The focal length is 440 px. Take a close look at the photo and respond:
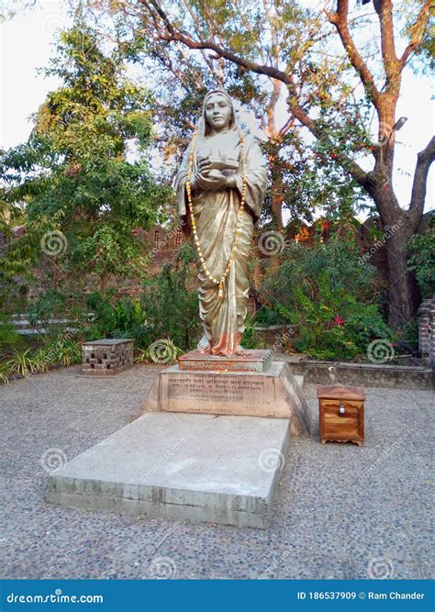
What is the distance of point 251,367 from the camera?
13.4 ft

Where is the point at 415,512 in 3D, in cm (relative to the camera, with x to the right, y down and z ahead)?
(116, 121, 260)

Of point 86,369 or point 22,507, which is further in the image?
point 86,369

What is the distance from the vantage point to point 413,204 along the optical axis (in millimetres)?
10188

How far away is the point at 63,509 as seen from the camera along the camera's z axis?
2.66 metres

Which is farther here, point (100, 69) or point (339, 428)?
point (100, 69)

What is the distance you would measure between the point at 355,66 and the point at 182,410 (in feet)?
31.4

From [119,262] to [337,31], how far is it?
7618 mm

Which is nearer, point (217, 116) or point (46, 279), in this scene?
point (217, 116)

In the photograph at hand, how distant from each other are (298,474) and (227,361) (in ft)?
4.24

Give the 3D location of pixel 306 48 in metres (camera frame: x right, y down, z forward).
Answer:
(2.06, -5.93, 10.23)

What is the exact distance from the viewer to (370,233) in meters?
11.2

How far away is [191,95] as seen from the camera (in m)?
12.7

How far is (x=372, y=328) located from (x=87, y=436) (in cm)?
603

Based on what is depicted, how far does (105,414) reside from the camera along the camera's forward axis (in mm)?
4961

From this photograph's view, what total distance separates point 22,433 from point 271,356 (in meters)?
2.55

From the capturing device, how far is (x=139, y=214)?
29.6 ft

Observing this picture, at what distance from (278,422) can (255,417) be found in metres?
0.24

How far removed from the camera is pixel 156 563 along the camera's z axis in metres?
2.07

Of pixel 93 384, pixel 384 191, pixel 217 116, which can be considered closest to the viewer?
pixel 217 116

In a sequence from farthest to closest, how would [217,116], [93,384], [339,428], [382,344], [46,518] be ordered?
[382,344]
[93,384]
[217,116]
[339,428]
[46,518]

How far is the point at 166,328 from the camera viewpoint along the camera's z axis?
29.2ft

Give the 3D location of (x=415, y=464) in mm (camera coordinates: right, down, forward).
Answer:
(1507, 1210, 3389)
